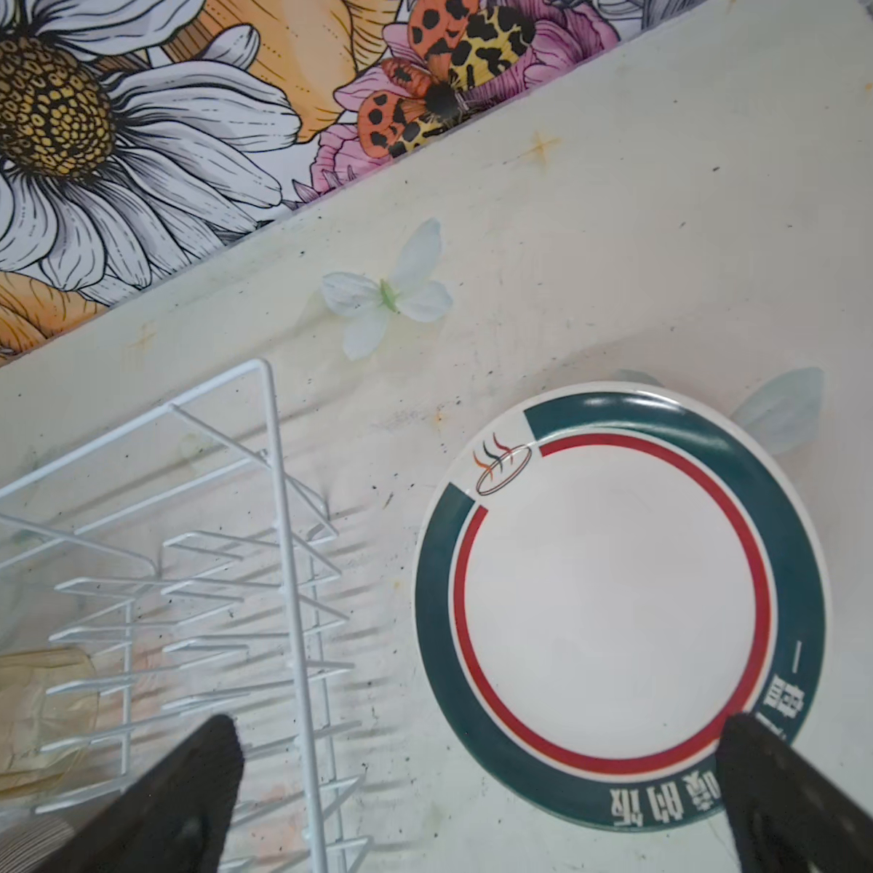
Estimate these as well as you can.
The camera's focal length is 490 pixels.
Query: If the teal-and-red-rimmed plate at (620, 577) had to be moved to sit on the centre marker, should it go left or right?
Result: left
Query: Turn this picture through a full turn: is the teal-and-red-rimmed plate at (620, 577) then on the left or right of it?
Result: right
